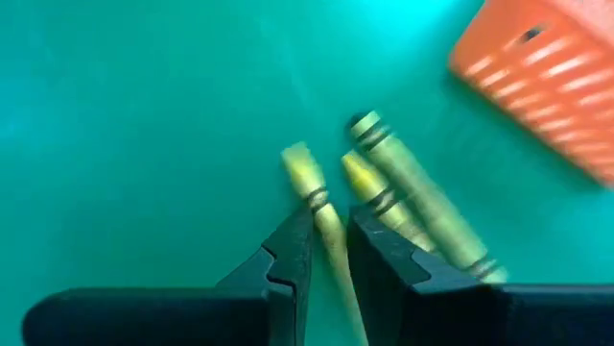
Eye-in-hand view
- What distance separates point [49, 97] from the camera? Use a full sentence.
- By my estimate, point [49, 97] is 11.0cm from the camera.
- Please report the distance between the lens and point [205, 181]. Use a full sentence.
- The camera is separated from point [205, 181] by 11.0cm.
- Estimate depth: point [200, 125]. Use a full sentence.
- The range from the camera to point [200, 125] is 11.3cm.
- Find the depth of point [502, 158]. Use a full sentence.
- From the viewpoint of this photo, point [502, 158] is 12.1cm away.
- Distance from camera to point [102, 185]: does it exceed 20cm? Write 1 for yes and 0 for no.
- 0
